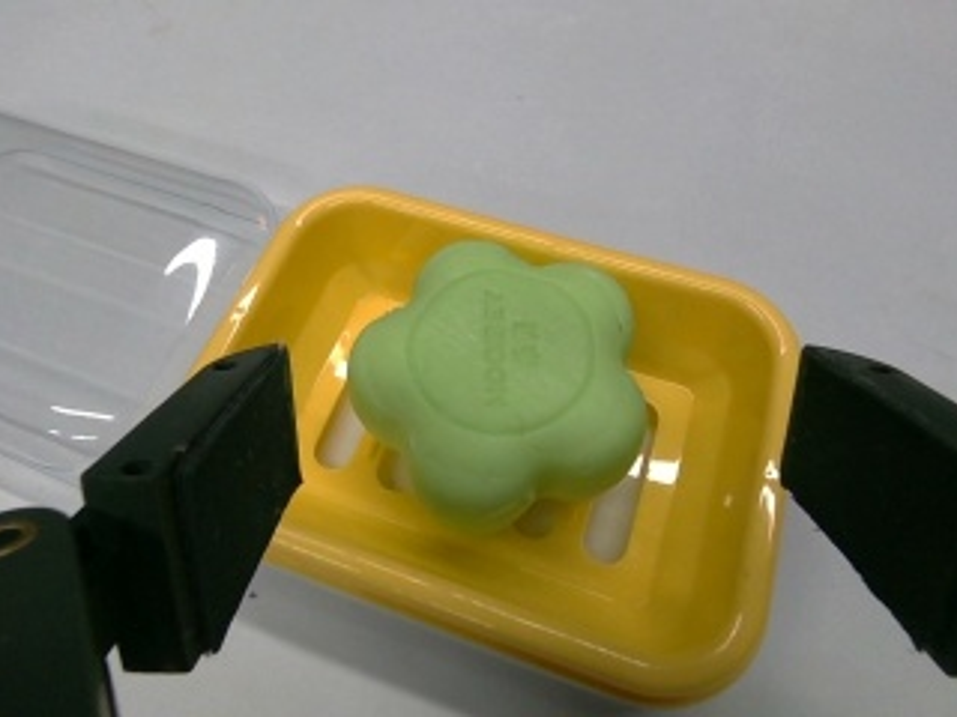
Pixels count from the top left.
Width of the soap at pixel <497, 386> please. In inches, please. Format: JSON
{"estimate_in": 2.3}

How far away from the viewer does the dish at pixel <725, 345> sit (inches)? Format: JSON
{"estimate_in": 6.2}

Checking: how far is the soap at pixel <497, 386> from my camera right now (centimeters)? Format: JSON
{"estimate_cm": 12.9}

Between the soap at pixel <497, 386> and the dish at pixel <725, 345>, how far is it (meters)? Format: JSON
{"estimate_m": 0.063}

